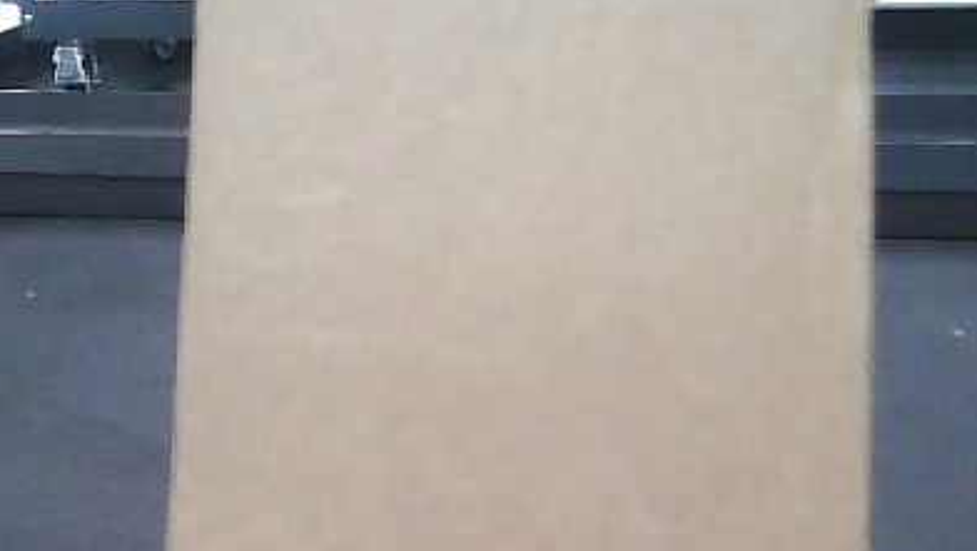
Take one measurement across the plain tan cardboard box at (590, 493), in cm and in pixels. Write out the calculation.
Real size ≈ 4.7 cm
Opposite edges: (173, 488), (869, 498)
Size in the image = sqrt((869 - 173)^2 + (498 - 488)^2) = 696 px
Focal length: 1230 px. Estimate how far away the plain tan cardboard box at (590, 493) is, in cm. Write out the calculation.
Depth = focal length * real size / size in the image = 1230 * 4.7 / 696 = 8.3 cm
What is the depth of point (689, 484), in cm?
8.2
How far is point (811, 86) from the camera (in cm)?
8.3
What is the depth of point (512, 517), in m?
0.082
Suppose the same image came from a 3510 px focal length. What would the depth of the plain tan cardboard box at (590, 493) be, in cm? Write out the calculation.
Depth = focal length * real size / size in the image = 3510 * 4.7 / 696 = 23.7 cm
